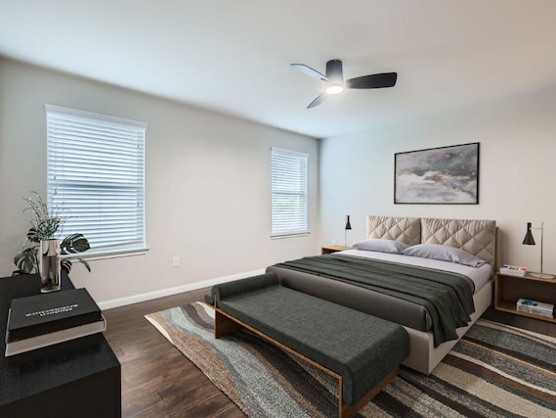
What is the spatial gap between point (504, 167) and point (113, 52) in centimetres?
434

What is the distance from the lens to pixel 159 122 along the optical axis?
369 cm

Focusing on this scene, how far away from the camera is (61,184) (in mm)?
3077

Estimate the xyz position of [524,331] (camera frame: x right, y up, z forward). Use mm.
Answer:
(2330, -1154, 2676)

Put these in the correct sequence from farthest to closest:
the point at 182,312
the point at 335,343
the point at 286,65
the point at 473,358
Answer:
the point at 182,312
the point at 286,65
the point at 473,358
the point at 335,343

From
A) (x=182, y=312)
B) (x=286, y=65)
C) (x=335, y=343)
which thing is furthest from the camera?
(x=182, y=312)

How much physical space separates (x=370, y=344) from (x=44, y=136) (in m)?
3.44

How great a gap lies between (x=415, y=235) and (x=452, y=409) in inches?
106

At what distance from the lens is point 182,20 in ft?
6.92

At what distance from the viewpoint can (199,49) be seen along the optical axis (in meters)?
2.49

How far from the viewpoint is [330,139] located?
547 cm

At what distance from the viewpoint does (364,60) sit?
8.44 feet

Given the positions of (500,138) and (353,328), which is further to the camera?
(500,138)

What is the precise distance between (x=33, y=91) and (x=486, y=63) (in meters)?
4.22

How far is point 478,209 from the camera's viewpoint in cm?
369

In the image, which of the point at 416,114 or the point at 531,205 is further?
the point at 416,114

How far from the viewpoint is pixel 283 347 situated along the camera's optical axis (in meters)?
1.91

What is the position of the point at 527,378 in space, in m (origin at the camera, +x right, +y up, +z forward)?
(1.73, -1.17, 1.97)

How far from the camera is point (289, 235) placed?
5.24 m

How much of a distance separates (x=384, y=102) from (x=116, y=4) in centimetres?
285

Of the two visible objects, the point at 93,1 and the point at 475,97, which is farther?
the point at 475,97

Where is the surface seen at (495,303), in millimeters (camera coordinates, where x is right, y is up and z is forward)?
(2479, -1076, 3231)

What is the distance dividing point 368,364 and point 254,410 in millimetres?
733
